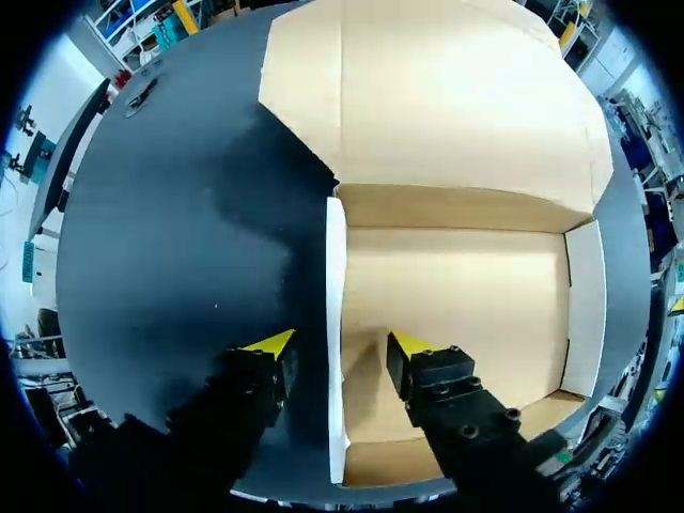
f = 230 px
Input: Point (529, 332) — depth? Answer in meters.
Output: 0.107
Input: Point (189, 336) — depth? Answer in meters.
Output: 0.118
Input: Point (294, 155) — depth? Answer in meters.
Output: 0.137
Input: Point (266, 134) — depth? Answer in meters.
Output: 0.142
